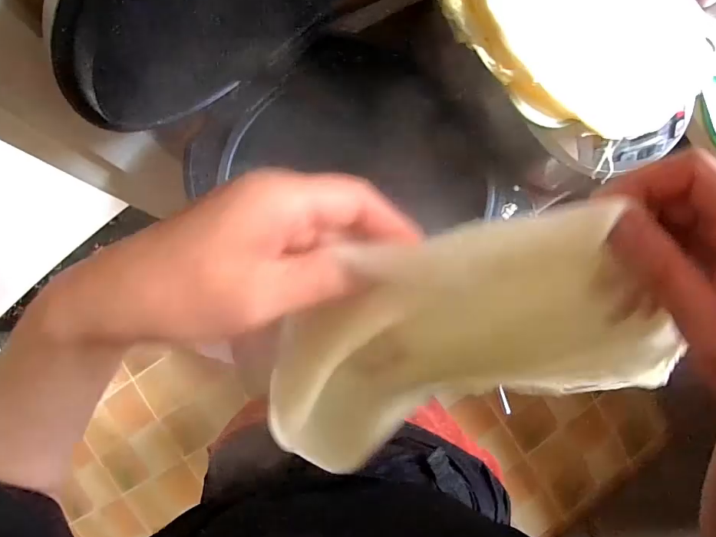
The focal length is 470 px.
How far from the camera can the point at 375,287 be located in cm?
20.4

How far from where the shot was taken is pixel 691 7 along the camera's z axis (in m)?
0.42

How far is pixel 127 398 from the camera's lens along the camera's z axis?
128.4cm

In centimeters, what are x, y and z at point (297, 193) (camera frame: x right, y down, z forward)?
(-2.4, -3.0, 19.0)

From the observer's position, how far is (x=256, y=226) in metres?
0.18

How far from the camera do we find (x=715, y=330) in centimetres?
14.7

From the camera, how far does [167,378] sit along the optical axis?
4.091ft

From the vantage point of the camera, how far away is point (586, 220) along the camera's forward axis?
0.559 feet

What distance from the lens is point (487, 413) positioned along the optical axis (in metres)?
1.30

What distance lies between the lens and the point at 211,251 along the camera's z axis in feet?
0.56

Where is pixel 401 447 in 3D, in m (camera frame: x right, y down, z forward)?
(0.041, 0.176, 0.441)
